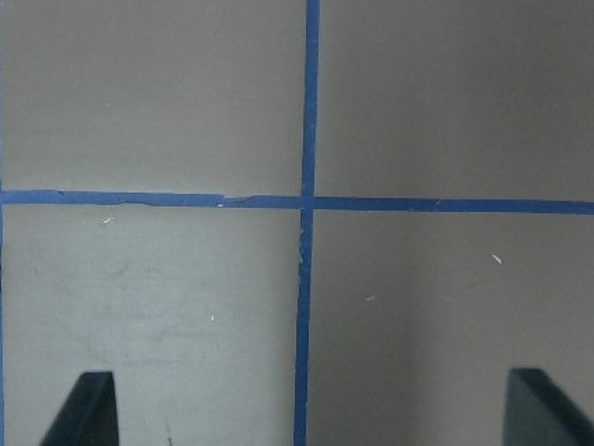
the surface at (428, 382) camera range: 514 millimetres.
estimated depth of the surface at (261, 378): 508 millimetres.
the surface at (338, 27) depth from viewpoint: 485 millimetres.
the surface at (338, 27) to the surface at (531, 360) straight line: 297 millimetres.
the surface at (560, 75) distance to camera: 496 millimetres.
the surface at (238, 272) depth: 499 millimetres.
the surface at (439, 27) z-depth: 488 millimetres.
